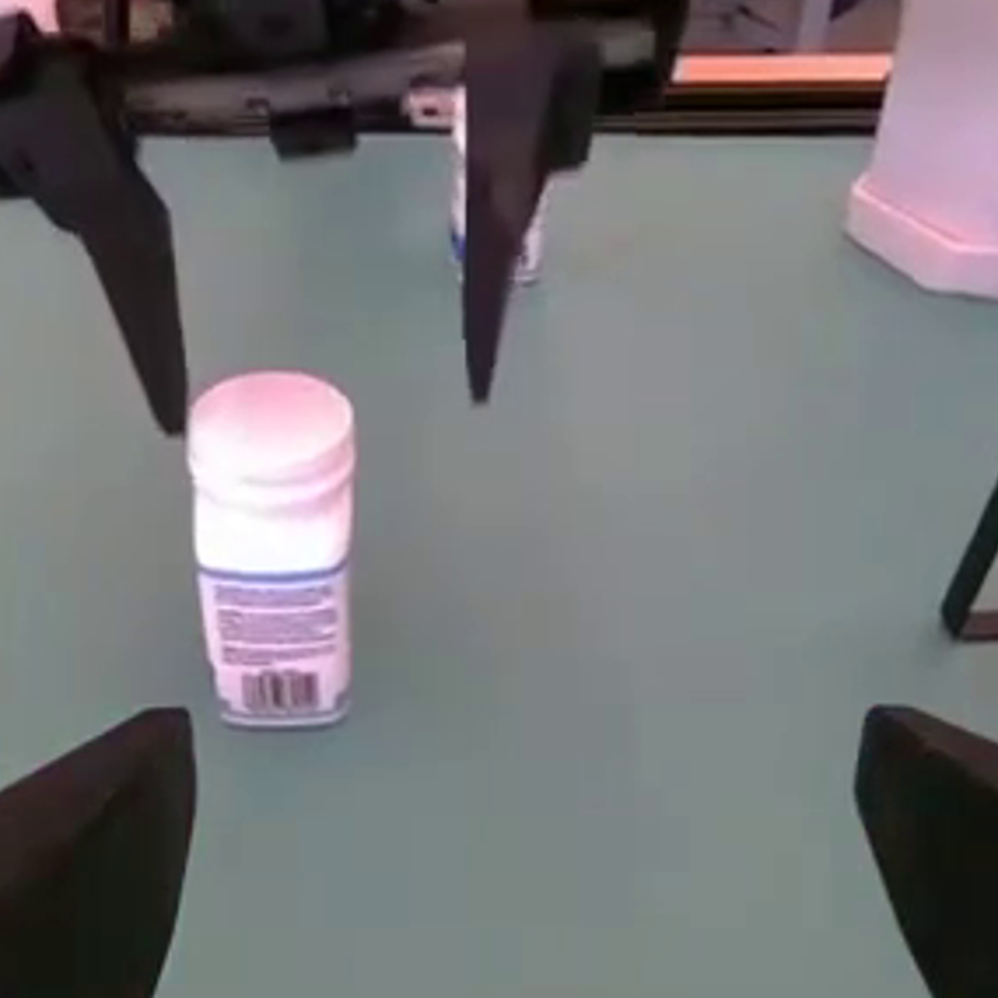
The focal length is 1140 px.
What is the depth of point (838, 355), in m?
0.447
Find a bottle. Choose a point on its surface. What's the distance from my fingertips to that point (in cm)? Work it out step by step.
Where the fingertips would meet: pixel (523, 748), depth ≈ 10.9 cm
Bottle: pixel (274, 551), depth ≈ 25.8 cm
Forward = object depth − fingertip depth = 25.8 − 10.9 = 14.9 cm
Right of the fingertips ≈ -4.2 cm
Down from the fingertips ≈ -1.9 cm
Total distance = √(forward² + right² + down²) = √(14.9² + (-4.2)² + (-1.9)²) = 15.6 cm
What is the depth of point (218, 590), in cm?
26.5
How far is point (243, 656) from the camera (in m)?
0.277
